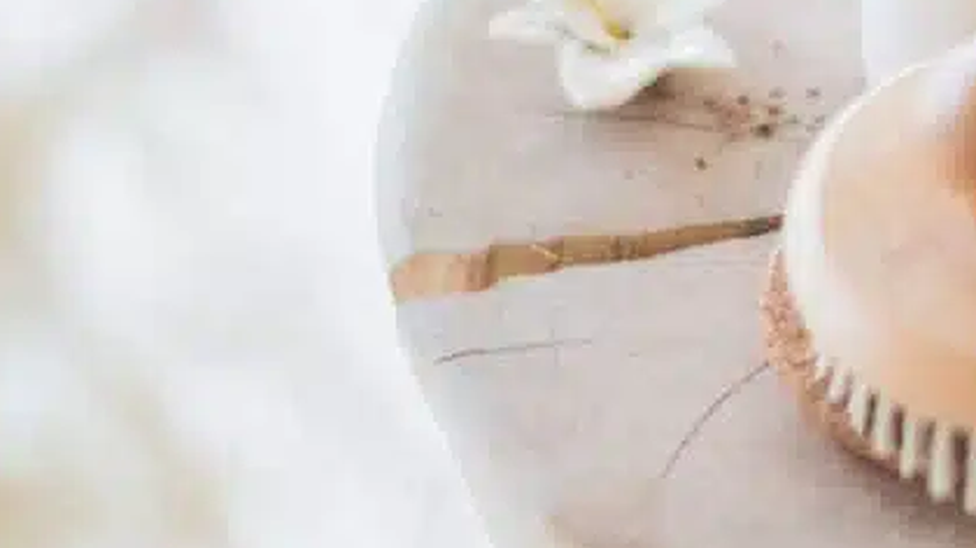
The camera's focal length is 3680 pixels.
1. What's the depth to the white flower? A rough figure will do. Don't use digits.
Eighty-nine centimetres
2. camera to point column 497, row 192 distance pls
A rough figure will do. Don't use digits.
Eighty-five centimetres
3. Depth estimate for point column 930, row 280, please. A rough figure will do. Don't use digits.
Seventy-five centimetres
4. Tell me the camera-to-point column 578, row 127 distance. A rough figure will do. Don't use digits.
Eighty-seven centimetres
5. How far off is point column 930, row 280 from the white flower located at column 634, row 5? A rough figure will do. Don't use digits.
Sixteen centimetres
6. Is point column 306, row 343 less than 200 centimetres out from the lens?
Yes
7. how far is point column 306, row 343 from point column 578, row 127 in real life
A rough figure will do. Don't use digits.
Thirty-two centimetres
